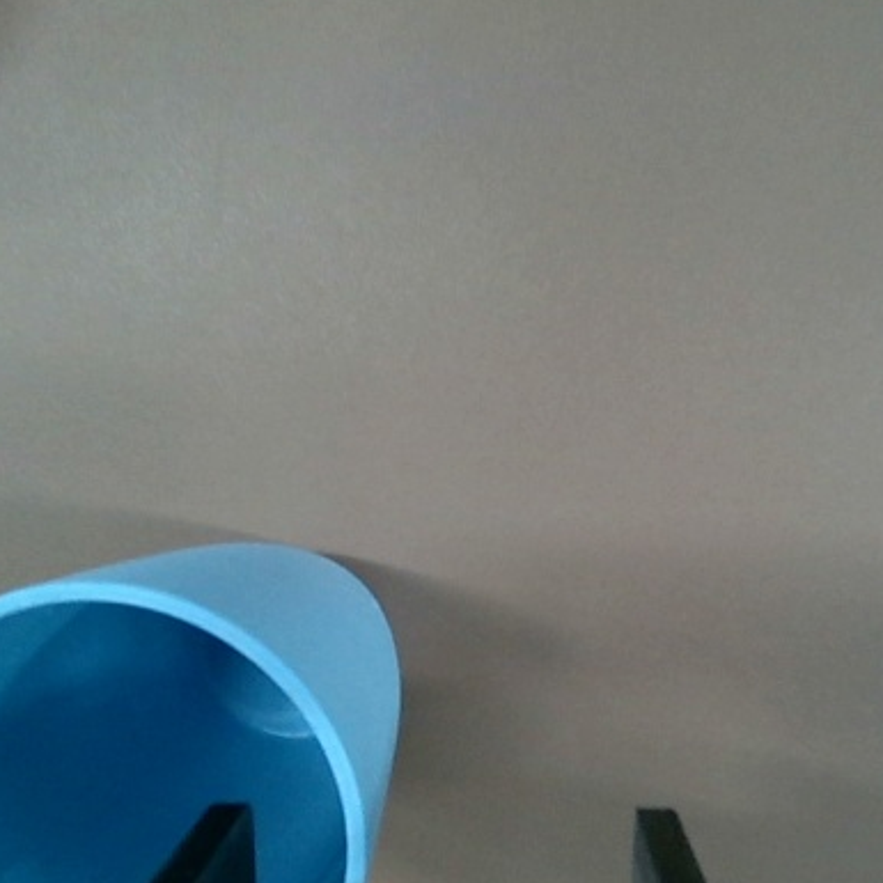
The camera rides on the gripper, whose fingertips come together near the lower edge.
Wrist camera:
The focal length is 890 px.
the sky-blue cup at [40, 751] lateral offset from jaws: 8.1 centimeters left
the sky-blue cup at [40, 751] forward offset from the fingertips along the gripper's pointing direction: 1.2 centimeters
